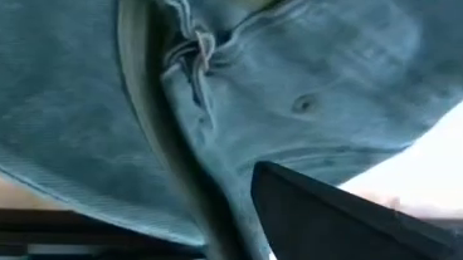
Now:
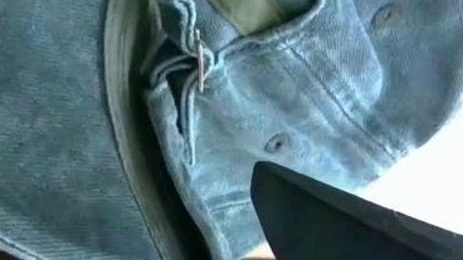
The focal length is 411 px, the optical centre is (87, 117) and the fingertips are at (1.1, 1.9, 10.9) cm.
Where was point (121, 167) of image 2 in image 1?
[143, 137]
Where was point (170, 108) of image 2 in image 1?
[181, 85]
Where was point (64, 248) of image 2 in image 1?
[99, 199]
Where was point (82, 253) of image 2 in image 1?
[115, 203]
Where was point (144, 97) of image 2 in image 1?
[159, 77]
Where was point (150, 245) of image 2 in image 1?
[174, 197]
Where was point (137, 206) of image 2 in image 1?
[161, 167]
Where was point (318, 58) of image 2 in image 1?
[334, 22]
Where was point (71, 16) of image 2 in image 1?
[90, 22]
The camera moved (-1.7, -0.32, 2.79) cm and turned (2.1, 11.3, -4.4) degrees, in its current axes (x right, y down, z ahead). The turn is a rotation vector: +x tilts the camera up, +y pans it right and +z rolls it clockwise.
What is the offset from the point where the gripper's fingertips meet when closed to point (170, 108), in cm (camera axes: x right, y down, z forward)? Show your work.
Same point in image 1: (181, 85)
Lens distortion: small
With the camera's turn undone = (181, 85) rotated by (-2.1, -11.3, 4.4) degrees = (100, 105)
Disparity in x = 100 - 170 = -70 px
Pixels from centre = 100 - 87 = 13 px
Depth = (focal length · move right - pixels from centre · move ahead) / disparity = (411 · (-1.7) - 13 · 2.79) / (-70) = (-698.7 - 36.27) / (-70) = -734.97 / (-70) = 10.5 cm
Right of the camera = (x - centre x) · depth / focal length = (170 - 87) · 10.5 / 411 = 2.1 cm
Down from the camera = (y - centre y) · depth / focal length = (108 - 117) · 10.5 / 411 = -0.2 cm
Offset = (right, down, depth) - fingertips = (2.1, -0.2, 10.5) - (1.1, 1.9, 10.9) = (1.0, -2.1, -0.4) cm
Would the fingertips close on that exact spot? no
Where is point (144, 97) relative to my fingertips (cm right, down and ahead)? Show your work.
Same point in image 1: (159, 77)
Lens distortion: small
With the camera's turn undone = (159, 77) rotated by (-2.1, -11.3, 4.4) degrees = (79, 95)
Disparity in x = 79 - 144 = -65 px
Pixels from centre = 79 - 87 = -8 px
Depth = (focal length · move right - pixels from centre · move ahead) / disparity = (411 · (-1.7) - (-8) · 2.79) / (-65) = (-698.7 - (-22.32)) / (-65) = -676.38 / (-65) = 10.4 cm
Right of the camera = (x - centre x) · depth / focal length = (144 - 87) · 10.4 / 411 = 1.4 cm
Down from the camera = (y - centre y) · depth / focal length = (97 - 117) · 10.4 / 411 = -0.5 cm
Offset = (right, down, depth) - fingertips = (1.4, -0.5, 10.4) - (1.1, 1.9, 10.9) = (0.3, -2.4, -0.5) cm
Would the fingertips close on that exact spot? no
